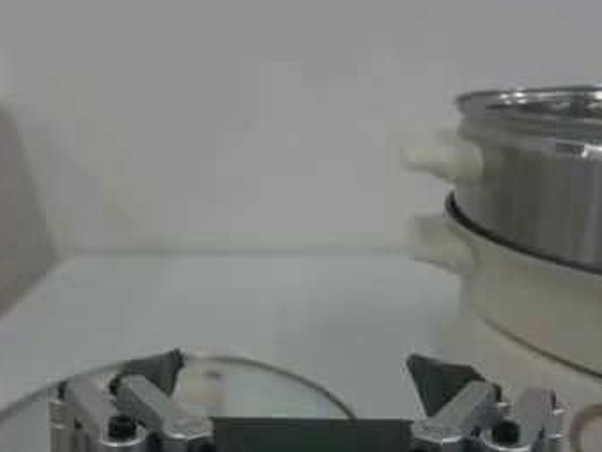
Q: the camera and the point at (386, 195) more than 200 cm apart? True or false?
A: False.
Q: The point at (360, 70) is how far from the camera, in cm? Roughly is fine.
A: 69 cm.
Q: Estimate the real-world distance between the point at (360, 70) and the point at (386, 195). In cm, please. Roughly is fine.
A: 16 cm.
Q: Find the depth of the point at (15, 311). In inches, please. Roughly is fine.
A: 24 in.
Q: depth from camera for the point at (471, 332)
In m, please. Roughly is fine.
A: 0.40 m.
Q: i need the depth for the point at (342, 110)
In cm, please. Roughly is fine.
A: 70 cm.
